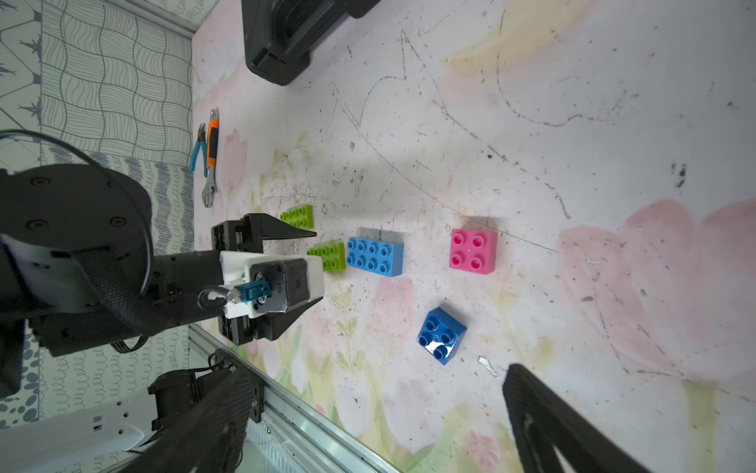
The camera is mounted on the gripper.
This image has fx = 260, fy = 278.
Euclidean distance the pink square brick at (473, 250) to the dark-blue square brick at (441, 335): 3 inches.
